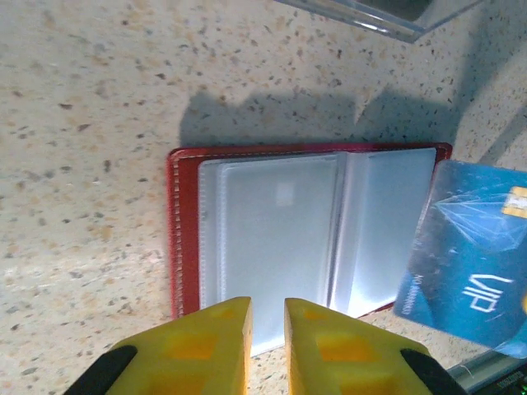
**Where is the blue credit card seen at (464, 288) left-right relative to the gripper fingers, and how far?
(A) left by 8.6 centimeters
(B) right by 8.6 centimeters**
B

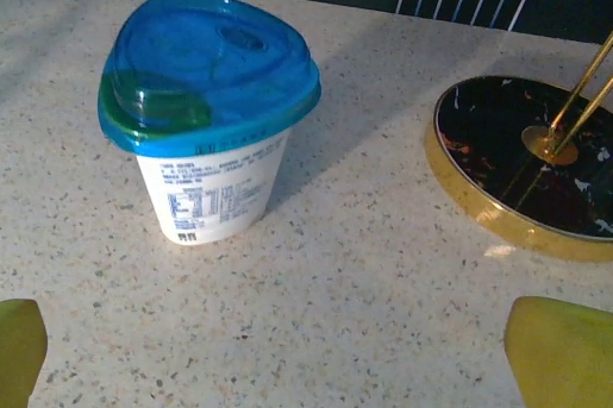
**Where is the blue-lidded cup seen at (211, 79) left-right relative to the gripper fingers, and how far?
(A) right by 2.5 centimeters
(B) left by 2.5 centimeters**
B

